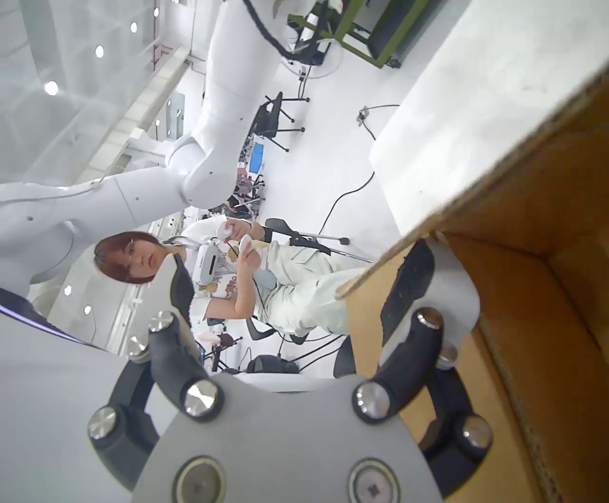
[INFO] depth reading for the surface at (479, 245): 167 millimetres
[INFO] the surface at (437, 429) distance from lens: 64 millimetres
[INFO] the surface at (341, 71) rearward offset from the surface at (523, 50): 1995 millimetres
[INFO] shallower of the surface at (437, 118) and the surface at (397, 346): the surface at (397, 346)
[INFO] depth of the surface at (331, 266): 866 millimetres
